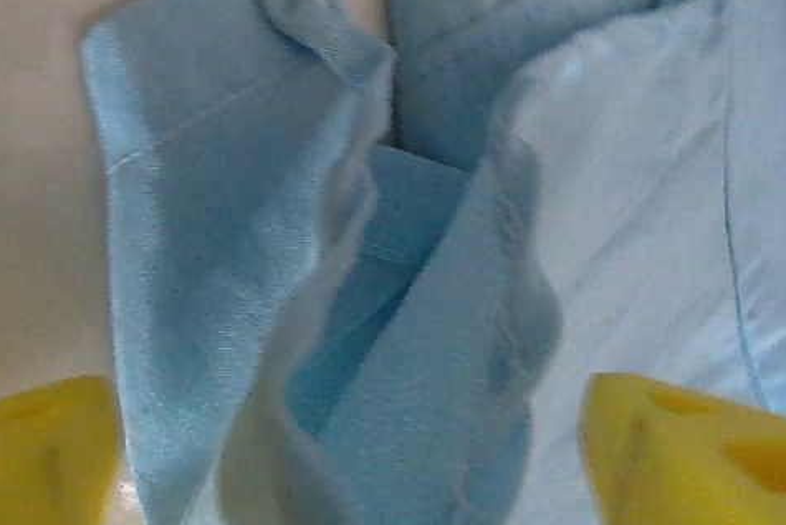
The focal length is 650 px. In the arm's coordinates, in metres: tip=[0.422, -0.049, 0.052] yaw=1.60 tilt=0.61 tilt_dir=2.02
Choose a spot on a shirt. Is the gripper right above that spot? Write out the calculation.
Shirt: at (306, 269)
Spot straight below the gripper: (282, 349)
Offset right in the picture ≈ 0.006 m
Offset up in the picture ≈ 0.013 m
Picture right, in the arm's axes = (cos(yaw), sin(yaw)) = (cos(1.60), sin(1.60)) = (-0.029, 1.000)
Picture up, in the arm's axes = (-sin(yaw), cos(yaw)) = (-1.000, -0.029)
Move = offset right × picture right + offset up × picture up = 0.006 × (-0.029, 1.000) + 0.013 × (-1.000, -0.029) = (-0.013, 0.006) m
Goal = tip + move = (0.422, -0.049) + (-0.013, 0.006) = (0.409, -0.043) m
Length of the move = √((-0.013)² + 0.006²) = 0.014 m
Lined up (within 0.02 m)? 0.014 < 0.02, so yes
